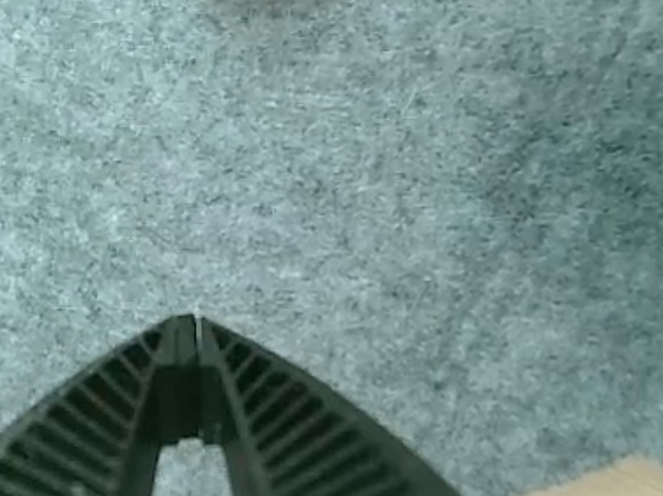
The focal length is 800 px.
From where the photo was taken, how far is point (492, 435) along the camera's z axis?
217mm

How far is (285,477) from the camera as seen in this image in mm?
92

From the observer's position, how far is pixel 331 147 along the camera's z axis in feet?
0.71

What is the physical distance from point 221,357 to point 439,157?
11.0 centimetres

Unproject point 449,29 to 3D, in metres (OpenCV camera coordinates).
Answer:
(0.030, -0.056, 0.205)

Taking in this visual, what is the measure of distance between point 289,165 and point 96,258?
68 millimetres

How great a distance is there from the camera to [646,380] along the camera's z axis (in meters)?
0.20

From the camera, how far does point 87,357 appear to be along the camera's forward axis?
0.802ft

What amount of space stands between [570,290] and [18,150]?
0.540ft

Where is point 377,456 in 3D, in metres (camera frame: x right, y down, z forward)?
(0.005, 0.024, 0.095)

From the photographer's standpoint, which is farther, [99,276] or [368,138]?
[99,276]

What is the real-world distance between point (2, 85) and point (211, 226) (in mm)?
82

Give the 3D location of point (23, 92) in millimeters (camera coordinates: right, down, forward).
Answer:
(-95, -48, 236)

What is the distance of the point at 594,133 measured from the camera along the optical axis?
0.20 m

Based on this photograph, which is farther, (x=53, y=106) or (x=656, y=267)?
(x=53, y=106)

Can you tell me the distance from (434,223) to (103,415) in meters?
0.13

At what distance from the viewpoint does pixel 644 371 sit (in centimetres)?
20.5

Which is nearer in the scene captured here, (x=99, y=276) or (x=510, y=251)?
(x=510, y=251)

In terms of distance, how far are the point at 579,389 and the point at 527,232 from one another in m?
0.04

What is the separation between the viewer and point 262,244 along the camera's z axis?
0.739 feet

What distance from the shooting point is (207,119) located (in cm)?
22.4
